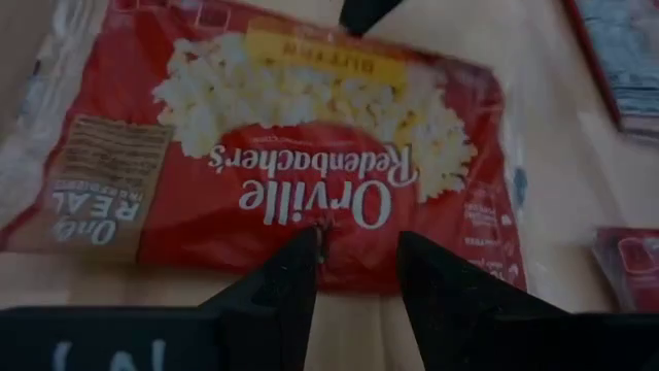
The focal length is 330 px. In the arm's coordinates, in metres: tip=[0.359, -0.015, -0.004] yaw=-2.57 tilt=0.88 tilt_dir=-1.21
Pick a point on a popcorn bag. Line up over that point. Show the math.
Popcorn bag: at (250, 127)
Spot straight below the gripper: (362, 247)
Gap right in the picture ≈ -0.041 m
Gap up in the picture ≈ 0.037 m
Picture right, in the arm's axes = (cos(yaw), sin(yaw)) = (cos(-2.57), sin(-2.57)) = (-0.841, -0.541)
Picture up, in the arm's axes = (-sin(yaw), cos(yaw)) = (0.541, -0.841)
Move = gap right * picture right + gap up * picture up = -0.041 * (-0.841, -0.541) + 0.037 * (0.541, -0.841) = (0.054, -0.009) m
Target = tip + move = (0.359, -0.015) + (0.054, -0.009) = (0.413, -0.024) m
Distance to move = sqrt(0.054^2 + (-0.009)^2) = 0.055 m
Lined up before the move (within 0.02 m)? 0.055 >= 0.02, so no
